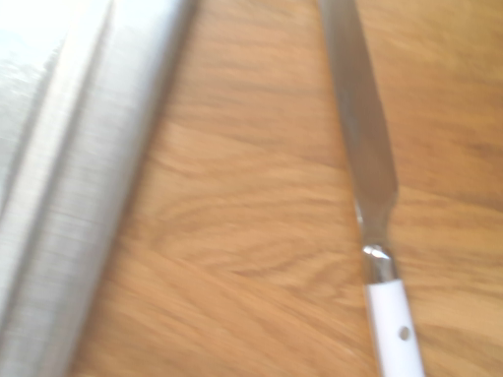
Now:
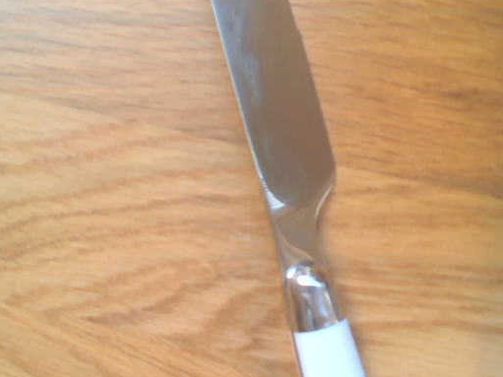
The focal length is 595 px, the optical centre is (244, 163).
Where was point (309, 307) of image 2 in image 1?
[378, 270]
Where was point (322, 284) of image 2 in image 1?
[387, 257]
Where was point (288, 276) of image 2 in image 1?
[365, 250]
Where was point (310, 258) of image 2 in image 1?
[381, 240]
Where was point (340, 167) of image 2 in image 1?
[401, 187]
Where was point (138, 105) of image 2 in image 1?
[277, 141]
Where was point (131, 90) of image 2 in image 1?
[273, 131]
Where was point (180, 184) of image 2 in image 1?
[301, 191]
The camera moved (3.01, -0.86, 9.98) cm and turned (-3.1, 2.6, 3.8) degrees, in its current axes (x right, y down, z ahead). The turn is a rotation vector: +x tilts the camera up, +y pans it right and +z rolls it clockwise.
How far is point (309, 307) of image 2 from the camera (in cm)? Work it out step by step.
In image 1: (378, 270)
Lens distortion: small
Without the rotation = (378, 270) rotated by (3.1, -2.6, -3.8) degrees = (355, 228)
Parallax in y = 228 - 307 = -79 px
Pixels from centre = 228 - 163 = 65 px
Depth = (focal length * move down - pixels from centre * move ahead) / parallax = (595 * (-0.86) - 65 * 9.98) / (-79) = (-511.7 - 648.7) / (-79) = -1160.4 / (-79) = 14.7 cm
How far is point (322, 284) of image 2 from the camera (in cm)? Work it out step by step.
In image 1: (387, 257)
Lens distortion: small
Without the rotation = (387, 257) rotated by (3.1, -2.6, -3.8) degrees = (363, 215)
Parallax in y = 215 - 284 = -69 px
Pixels from centre = 215 - 163 = 52 px
Depth = (focal length * move down - pixels from centre * move ahead) / parallax = (595 * (-0.86) - 52 * 9.98) / (-69) = (-511.7 - 518.96) / (-69) = -1030.66 / (-69) = 14.9 cm
